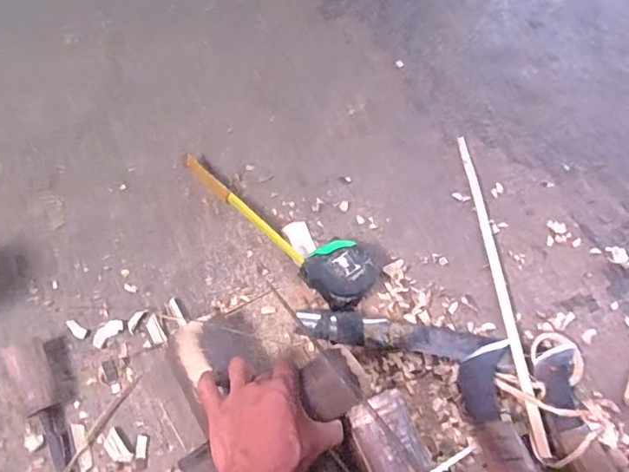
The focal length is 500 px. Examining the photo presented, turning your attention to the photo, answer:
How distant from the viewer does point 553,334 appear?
2.042 ft

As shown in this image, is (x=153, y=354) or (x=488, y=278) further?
(x=488, y=278)

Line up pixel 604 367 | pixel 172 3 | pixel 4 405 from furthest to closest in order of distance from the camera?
pixel 172 3 > pixel 604 367 > pixel 4 405

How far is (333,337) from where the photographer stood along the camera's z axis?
0.582 metres

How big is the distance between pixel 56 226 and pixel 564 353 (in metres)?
0.655

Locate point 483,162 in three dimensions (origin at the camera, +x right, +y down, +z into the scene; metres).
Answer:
(0.241, -0.105, 0.728)

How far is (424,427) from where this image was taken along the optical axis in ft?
1.863

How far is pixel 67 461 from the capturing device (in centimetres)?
52.7

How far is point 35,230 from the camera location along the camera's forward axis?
0.634 meters

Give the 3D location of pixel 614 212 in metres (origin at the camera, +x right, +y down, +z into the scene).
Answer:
(0.408, -0.033, 0.705)

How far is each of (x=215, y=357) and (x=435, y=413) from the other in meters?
0.259

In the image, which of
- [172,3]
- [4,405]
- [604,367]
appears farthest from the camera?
[172,3]

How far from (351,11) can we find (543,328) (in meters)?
0.576

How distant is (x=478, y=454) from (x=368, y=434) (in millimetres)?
144

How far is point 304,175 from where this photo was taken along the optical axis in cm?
70.8

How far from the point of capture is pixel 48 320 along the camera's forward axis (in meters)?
0.589

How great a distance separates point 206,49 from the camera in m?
0.779

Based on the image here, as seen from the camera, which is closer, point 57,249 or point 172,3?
point 57,249

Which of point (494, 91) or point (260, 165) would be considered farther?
point (494, 91)

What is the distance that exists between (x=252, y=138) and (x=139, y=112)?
0.173 meters

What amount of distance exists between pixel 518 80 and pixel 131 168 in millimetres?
603

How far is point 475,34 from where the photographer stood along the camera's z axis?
2.697 ft

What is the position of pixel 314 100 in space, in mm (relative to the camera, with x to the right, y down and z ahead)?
(-1, -207, 761)
